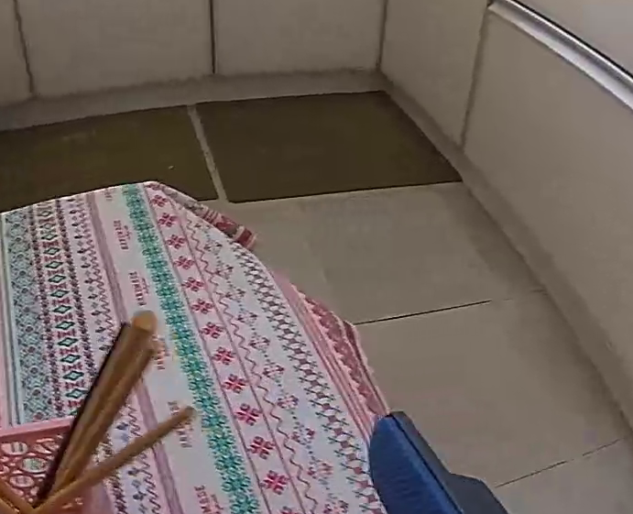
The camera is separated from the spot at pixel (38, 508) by 10 inches.
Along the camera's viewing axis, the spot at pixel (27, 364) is 16 inches out.
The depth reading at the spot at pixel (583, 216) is 30 inches.
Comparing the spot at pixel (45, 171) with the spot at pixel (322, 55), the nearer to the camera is the spot at pixel (45, 171).
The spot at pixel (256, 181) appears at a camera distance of 42 inches.
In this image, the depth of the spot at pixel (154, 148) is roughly 44 inches.
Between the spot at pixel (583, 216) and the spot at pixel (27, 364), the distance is 29 inches.
